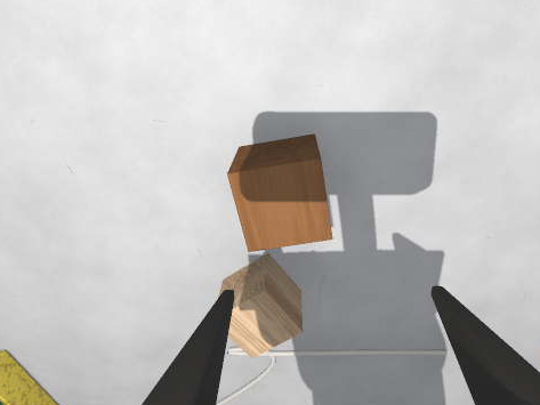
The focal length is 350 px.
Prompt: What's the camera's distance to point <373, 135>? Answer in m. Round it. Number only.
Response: 0.19

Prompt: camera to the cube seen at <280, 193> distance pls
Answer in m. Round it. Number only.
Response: 0.17

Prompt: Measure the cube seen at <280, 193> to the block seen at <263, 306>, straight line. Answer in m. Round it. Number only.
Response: 0.07

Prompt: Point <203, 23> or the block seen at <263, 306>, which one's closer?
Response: point <203, 23>

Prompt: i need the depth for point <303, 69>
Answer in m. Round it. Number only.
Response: 0.18

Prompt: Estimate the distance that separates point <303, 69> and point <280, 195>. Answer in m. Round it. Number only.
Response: 0.07

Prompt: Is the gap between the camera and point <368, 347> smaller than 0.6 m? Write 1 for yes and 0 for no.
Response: 1

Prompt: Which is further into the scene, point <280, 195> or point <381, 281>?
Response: point <381, 281>

